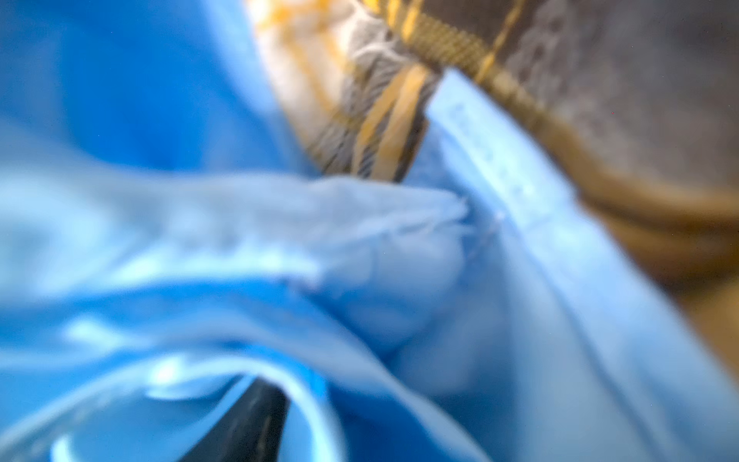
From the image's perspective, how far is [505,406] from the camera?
0.10 meters

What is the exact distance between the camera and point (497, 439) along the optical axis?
0.231 ft

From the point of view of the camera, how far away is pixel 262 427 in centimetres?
7.6

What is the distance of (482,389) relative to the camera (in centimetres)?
7.9

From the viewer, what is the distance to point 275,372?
0.07 meters

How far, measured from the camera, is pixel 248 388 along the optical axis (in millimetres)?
78

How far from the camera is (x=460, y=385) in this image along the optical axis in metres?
0.10

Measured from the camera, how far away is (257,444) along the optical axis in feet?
0.24

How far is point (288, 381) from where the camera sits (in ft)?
0.22
